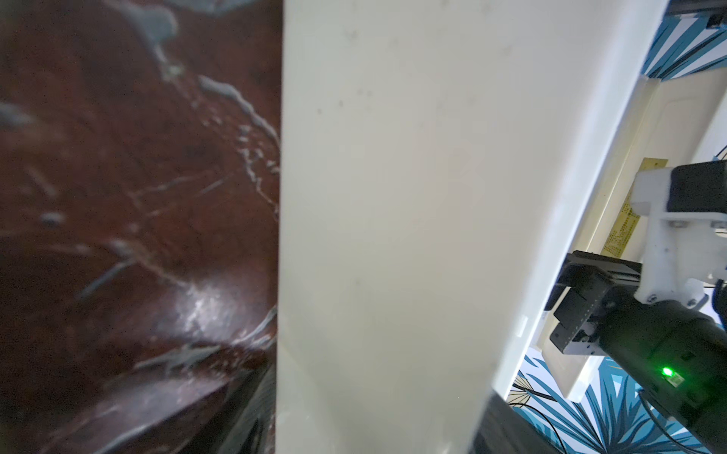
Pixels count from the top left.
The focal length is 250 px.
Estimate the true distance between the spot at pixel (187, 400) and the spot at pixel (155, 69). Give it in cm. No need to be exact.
Looks like 8cm.
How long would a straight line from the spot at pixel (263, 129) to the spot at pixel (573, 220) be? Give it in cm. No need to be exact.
My estimate is 9cm.
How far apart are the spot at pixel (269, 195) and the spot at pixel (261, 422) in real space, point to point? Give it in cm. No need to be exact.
Roughly 7cm.
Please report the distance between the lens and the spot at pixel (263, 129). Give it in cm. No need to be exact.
That's 7cm.
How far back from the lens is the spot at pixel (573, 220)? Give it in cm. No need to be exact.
Estimated at 8cm.
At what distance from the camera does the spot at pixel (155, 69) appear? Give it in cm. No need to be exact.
Maybe 5cm.
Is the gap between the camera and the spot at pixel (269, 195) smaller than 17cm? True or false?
True.
